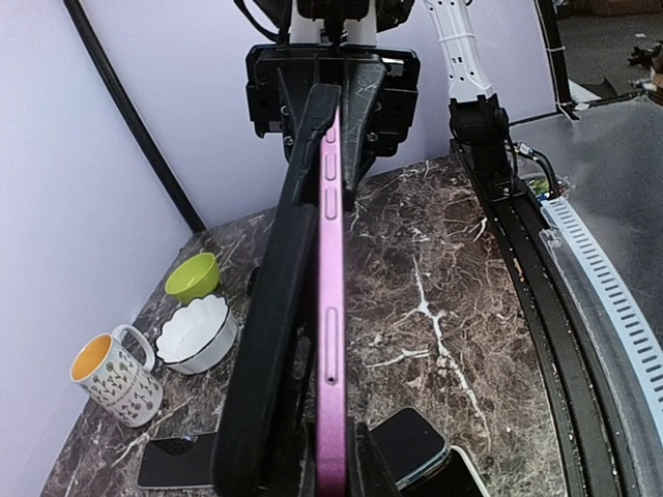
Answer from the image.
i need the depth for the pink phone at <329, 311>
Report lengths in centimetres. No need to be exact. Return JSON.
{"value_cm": 9}
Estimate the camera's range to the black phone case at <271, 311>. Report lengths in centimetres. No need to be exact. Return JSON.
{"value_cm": 9}
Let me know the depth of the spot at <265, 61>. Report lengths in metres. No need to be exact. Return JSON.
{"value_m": 0.17}
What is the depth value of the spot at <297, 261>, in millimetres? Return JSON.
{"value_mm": 92}
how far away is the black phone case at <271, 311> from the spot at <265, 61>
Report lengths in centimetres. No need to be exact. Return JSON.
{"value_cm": 15}
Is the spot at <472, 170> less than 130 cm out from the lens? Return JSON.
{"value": true}
